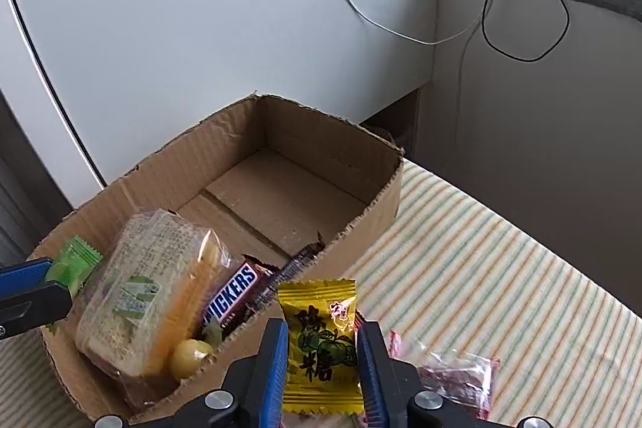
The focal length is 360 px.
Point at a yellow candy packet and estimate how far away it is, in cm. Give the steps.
Location: (321, 348)
Edges: (316, 279), (323, 413)
Span in the image = √((323 − 316)² + (413 − 279)²) = 134 px
Real span ≈ 4.7 cm
Distance from the camera = focal length × real span / span in the image = 360 × 4.7 / 134 = 12.6 cm
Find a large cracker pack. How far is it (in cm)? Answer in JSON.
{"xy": [139, 292], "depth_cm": 20.3}
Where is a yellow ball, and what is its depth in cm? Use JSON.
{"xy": [191, 357], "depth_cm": 18.4}
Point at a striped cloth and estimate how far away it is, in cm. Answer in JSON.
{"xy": [551, 309], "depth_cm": 22.1}
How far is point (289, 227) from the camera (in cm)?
28.3
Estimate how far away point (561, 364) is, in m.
0.20
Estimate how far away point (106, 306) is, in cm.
20.6
